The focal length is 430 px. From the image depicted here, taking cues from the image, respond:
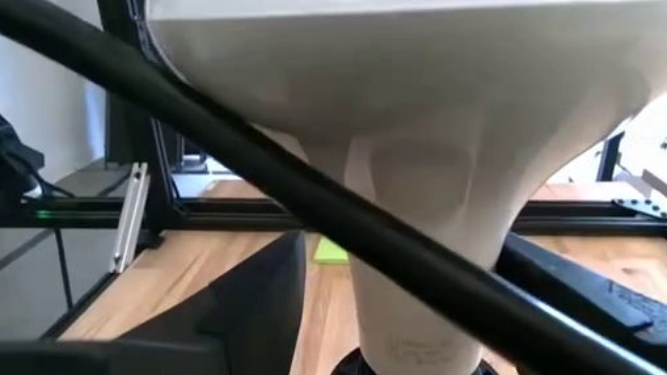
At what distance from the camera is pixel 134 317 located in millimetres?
472

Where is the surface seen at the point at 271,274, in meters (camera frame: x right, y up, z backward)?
(-0.011, -0.016, -0.079)

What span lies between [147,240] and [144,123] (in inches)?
6.25

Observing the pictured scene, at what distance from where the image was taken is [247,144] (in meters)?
0.07

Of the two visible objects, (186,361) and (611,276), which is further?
(611,276)

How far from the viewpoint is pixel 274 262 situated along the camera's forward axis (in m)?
0.09

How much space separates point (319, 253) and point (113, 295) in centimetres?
24.5

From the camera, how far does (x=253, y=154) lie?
0.217ft

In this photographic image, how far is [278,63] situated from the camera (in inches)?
2.49

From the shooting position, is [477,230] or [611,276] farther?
[611,276]

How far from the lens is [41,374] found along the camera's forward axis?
36 mm

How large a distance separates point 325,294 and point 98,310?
25.2 cm

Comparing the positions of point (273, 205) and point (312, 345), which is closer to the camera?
point (312, 345)

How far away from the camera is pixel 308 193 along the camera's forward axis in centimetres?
6.5

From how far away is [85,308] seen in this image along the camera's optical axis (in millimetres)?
489

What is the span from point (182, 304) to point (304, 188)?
0.03m

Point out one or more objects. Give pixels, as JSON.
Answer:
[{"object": "black cable", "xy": [193, 108]}]

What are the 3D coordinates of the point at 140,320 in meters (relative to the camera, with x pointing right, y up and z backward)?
(-0.205, -0.142, -0.467)
